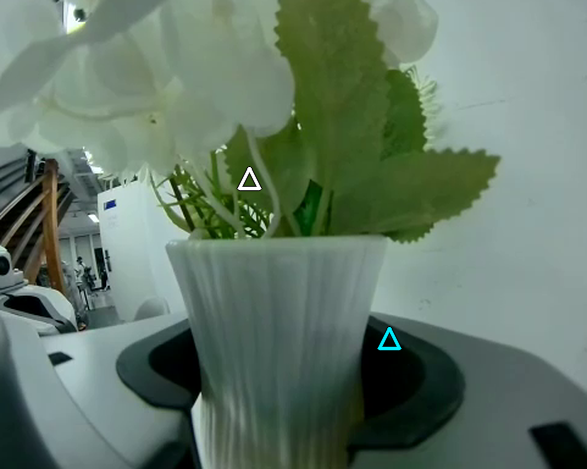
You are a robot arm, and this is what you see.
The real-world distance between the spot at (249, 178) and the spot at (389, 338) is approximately 81 mm.
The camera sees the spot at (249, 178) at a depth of 67 mm.
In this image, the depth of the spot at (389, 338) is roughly 61 mm.
